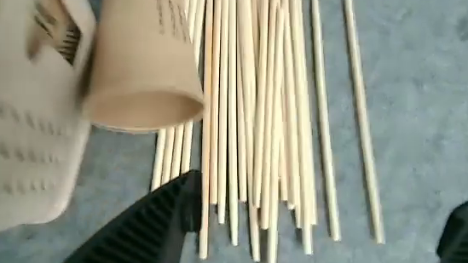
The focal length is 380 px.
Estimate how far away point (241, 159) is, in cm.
26.9
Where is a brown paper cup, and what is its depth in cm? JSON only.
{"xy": [145, 87], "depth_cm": 20.3}
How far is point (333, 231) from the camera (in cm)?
26.8
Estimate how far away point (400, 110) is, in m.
0.297
